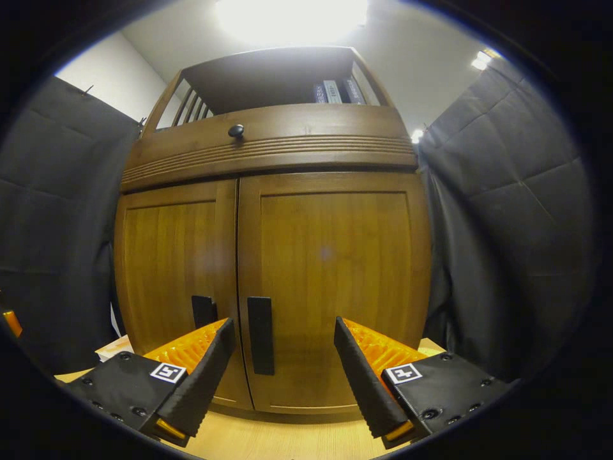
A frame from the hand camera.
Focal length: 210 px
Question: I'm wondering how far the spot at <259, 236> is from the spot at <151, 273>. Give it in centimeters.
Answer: 21.1cm

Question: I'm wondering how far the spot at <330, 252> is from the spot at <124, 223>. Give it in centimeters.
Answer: 38.0cm

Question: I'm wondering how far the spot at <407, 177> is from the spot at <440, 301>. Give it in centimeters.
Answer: 96.9cm

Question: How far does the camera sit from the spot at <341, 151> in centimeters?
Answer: 28.8cm

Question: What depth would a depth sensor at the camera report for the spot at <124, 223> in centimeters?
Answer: 27.9cm

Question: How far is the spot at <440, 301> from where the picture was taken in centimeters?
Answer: 86.9cm

